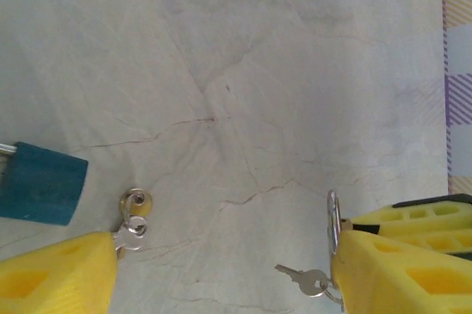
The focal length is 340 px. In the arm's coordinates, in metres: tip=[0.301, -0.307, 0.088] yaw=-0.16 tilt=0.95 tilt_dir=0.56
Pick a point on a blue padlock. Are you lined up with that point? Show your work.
Blue padlock: at (40, 186)
Spot straight below the gripper: (106, 221)
Gap right in the image ≈ -0.029 m
Gap up in the image ≈ 0.017 m
Image right, in the arm's axes = (cos(yaw), sin(yaw)) = (cos(-0.16), sin(-0.16)) = (0.987, -0.159)
Image up, in the arm's axes = (-sin(yaw), cos(yaw)) = (0.159, 0.987)
Move = gap right × image right + gap up × image up = -0.029 × (0.987, -0.159) + 0.017 × (0.159, 0.987) = (-0.026, 0.021) m
Goal = tip + move = (0.301, -0.307) + (-0.026, 0.021) = (0.275, -0.286) m
Length of the move = √((-0.026)² + 0.021²) = 0.033 m
Lined up (within 0.02 m)? 0.033 ≥ 0.02, so no
